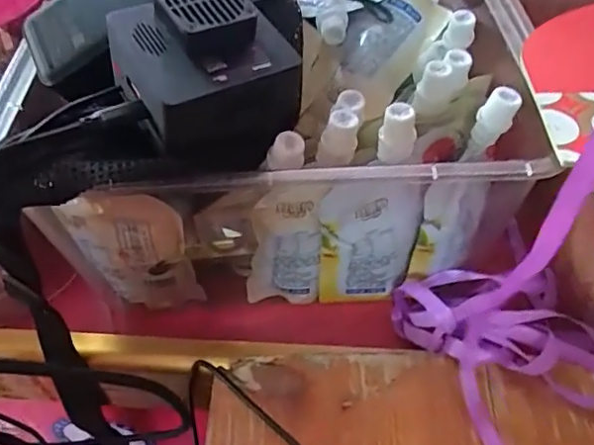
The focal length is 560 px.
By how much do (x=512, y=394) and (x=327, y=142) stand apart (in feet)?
0.529

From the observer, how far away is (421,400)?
29.2cm

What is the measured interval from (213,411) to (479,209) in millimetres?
191

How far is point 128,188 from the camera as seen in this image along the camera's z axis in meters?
0.264

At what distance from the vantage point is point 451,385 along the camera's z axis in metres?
0.294

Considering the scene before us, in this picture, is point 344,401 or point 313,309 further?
point 313,309

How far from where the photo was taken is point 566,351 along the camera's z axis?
297 mm

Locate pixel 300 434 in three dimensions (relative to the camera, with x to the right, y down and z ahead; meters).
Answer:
(0.002, 0.106, 0.281)

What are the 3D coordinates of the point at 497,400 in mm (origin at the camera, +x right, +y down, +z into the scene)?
(103, 92, 289)

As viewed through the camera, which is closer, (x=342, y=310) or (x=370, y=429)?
(x=370, y=429)

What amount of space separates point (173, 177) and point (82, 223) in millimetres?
85

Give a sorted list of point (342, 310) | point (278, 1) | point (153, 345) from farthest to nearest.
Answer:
point (342, 310) > point (153, 345) > point (278, 1)

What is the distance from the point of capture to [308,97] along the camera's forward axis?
36.5 cm

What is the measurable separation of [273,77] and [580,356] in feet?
0.706

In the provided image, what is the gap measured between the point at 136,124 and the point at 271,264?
4.66 inches

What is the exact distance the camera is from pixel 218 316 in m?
0.390

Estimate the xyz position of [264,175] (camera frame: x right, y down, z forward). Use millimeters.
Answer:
(-16, -23, 272)

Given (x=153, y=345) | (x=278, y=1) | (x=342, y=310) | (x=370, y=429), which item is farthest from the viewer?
(x=342, y=310)

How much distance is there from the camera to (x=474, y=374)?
0.966 feet

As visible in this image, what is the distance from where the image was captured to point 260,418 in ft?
0.958

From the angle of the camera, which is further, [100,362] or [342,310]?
[342,310]

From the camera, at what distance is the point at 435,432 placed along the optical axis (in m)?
0.280

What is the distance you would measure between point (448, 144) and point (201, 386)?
0.210m
